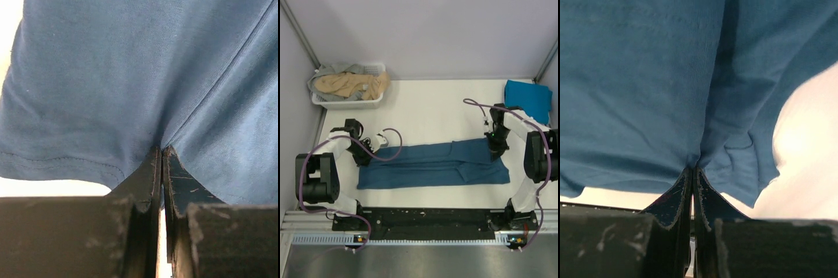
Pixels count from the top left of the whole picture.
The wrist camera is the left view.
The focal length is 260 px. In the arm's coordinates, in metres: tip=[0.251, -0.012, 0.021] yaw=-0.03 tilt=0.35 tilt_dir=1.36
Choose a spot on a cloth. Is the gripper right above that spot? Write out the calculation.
Cloth: at (165, 59)
Going straight down, the gripper lands at: (163, 149)
Offset right in the picture ~ 0.002 m
Offset up in the picture ~ 0.054 m
Picture right, in the arm's axes = (cos(yaw), sin(yaw)) = (cos(-0.03), sin(-0.03)) = (1.000, -0.030)
Picture up, in the arm's axes = (-sin(yaw), cos(yaw)) = (0.030, 1.000)
Move = offset right * picture right + offset up * picture up = 0.002 * (1.000, -0.030) + 0.054 * (0.030, 1.000) = (0.004, 0.054) m
Target = tip + move = (0.251, -0.012) + (0.004, 0.054) = (0.255, 0.042) m
Distance to move = sqrt(0.004**2 + 0.054**2) = 0.054 m
Lined up (within 0.02 m)? 0.054 >= 0.02, so no
